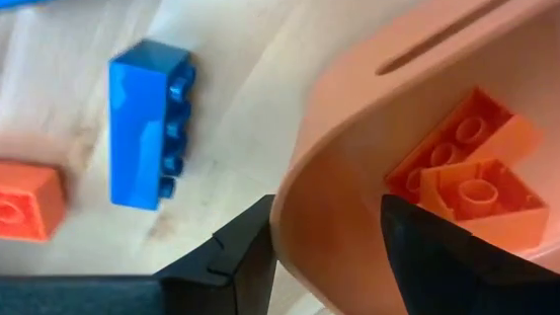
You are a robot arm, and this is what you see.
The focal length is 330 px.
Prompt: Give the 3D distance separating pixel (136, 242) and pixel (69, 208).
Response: Around 1.7 inches

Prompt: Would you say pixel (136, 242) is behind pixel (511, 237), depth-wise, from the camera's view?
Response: Yes

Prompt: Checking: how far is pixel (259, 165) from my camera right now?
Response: Around 7.0 inches

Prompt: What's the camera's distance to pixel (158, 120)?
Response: Around 4.9 inches

